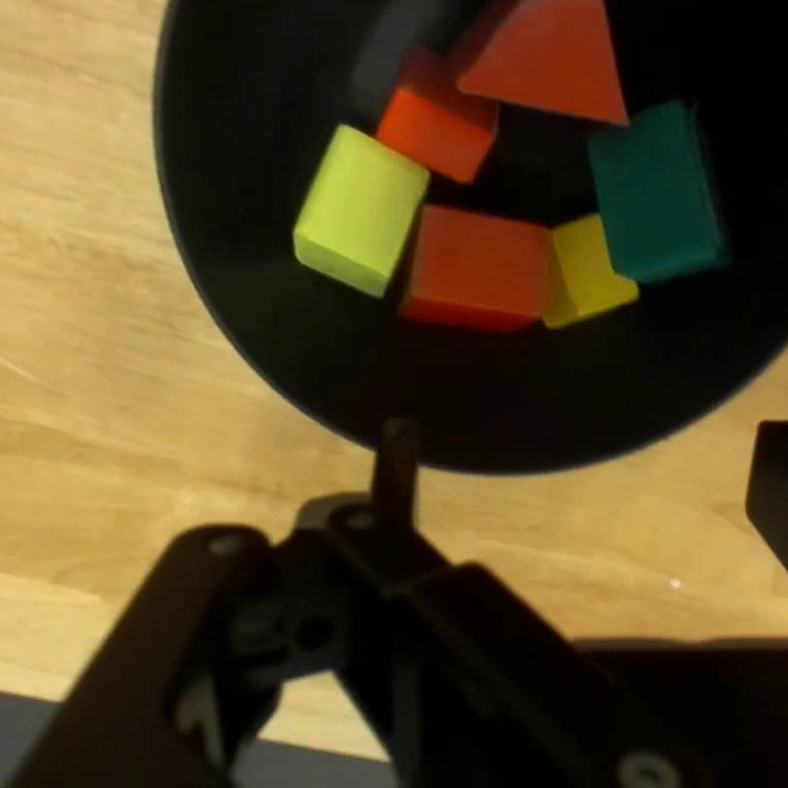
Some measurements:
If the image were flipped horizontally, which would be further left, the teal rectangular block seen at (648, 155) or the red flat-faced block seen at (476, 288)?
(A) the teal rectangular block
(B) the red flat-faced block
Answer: A
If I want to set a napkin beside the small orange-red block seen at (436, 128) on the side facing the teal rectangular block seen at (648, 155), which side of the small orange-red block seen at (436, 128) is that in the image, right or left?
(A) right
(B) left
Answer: A
